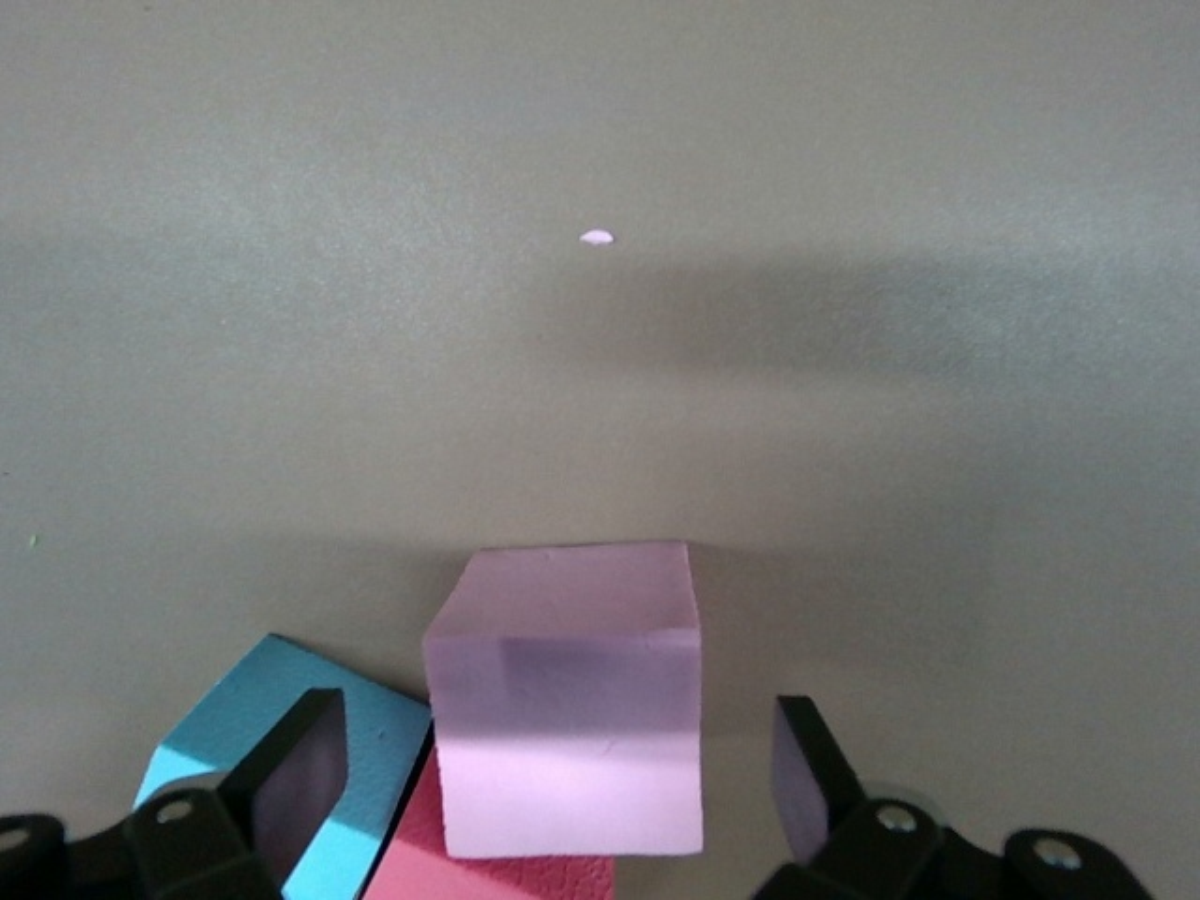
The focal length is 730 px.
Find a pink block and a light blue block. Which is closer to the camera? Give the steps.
Pink block: pixel (559, 647), depth ≈ 16.3 cm
Light blue block: pixel (248, 702), depth ≈ 19.8 cm
Depths: 16.3 < 19.8
Closer: pink block
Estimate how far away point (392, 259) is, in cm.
20.3
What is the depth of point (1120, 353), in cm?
20.6
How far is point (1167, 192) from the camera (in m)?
0.196
